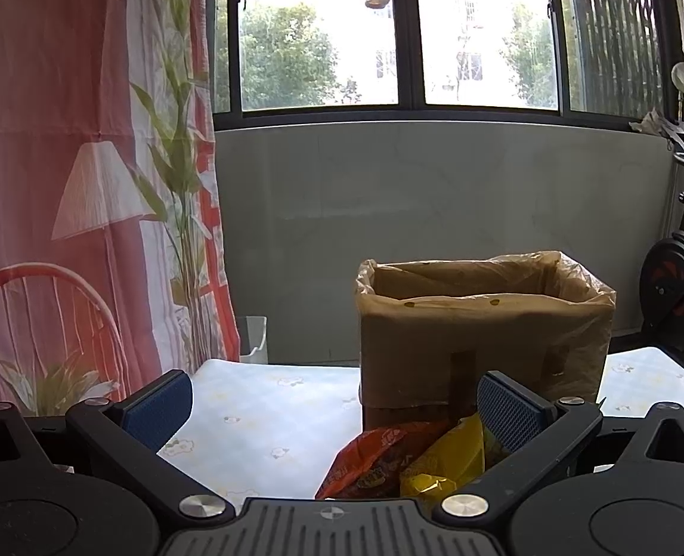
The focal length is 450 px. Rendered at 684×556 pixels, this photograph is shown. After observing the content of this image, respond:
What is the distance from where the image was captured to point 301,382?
0.754 m

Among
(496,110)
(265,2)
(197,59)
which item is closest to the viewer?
(197,59)

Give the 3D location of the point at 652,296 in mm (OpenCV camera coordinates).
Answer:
(1407, 92, 1677)

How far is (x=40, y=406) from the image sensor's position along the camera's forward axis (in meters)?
0.408

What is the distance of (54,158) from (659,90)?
262.7 cm

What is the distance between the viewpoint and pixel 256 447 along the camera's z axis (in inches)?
22.78

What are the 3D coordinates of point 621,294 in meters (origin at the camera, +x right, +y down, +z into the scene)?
(1.382, 0.087, 1.909)

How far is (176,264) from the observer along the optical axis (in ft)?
2.646

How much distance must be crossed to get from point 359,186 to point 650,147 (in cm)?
143.3

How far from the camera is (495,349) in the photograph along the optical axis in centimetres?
46.7

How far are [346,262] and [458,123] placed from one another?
72.1 centimetres

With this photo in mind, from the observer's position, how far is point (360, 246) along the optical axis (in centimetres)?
177.6

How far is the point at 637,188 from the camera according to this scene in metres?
1.762

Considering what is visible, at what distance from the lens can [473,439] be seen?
1.236 ft

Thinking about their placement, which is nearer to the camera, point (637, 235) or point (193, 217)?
point (193, 217)

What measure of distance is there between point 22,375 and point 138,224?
0.337m

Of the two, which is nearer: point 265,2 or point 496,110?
point 265,2
